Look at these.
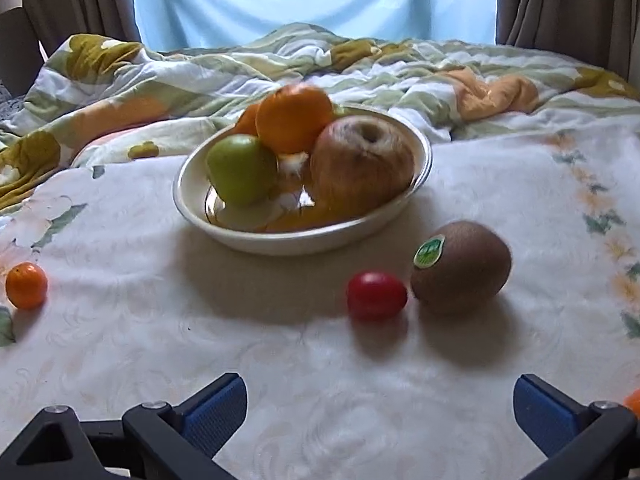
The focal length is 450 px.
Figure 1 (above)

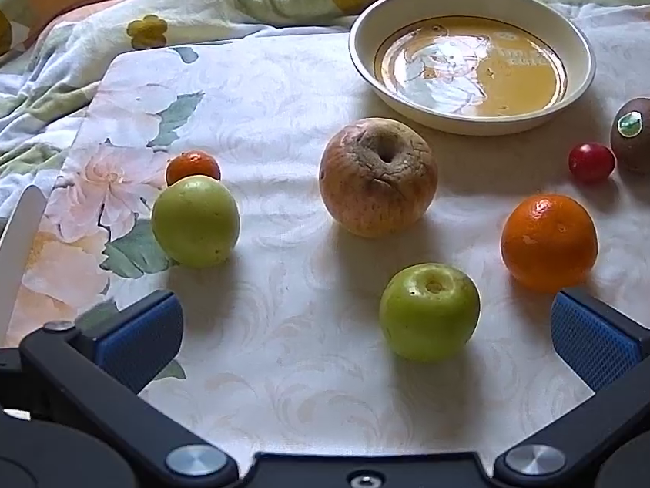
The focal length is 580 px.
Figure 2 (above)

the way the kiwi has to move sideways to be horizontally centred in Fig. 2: left.
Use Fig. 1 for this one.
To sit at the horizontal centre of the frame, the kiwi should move left.
